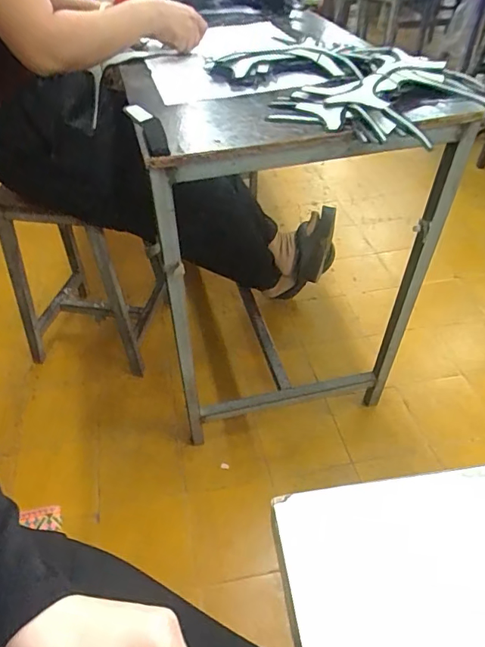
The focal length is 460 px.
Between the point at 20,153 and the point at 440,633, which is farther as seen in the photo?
the point at 20,153

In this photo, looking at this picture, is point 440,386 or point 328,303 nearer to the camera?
point 440,386

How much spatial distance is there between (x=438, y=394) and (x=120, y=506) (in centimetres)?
82.7

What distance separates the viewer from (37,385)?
126.4 cm

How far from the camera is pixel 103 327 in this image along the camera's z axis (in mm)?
1330

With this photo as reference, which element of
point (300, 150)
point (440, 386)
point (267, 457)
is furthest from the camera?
point (440, 386)

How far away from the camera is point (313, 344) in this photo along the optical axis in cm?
132.4

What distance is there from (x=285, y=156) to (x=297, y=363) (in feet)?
2.394

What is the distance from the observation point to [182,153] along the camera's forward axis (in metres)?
0.611

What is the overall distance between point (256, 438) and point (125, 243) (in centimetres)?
63.2

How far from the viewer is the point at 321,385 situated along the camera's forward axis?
107.6 centimetres

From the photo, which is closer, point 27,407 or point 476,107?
point 476,107

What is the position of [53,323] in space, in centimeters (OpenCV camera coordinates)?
(-55.5, 0.0, 134.1)

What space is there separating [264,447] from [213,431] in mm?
129

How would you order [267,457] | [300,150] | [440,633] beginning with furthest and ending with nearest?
[267,457] > [300,150] > [440,633]

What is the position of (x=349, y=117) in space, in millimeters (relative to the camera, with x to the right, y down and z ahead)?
(145, -278, 649)

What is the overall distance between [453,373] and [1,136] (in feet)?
3.835

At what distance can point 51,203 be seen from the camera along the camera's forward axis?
0.965m

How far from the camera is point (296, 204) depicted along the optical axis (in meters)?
1.704

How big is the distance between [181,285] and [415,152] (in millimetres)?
1091

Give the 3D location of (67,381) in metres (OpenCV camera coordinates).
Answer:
(-0.485, 0.162, 1.260)

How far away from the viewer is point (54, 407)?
1.204m

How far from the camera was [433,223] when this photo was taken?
0.804 metres
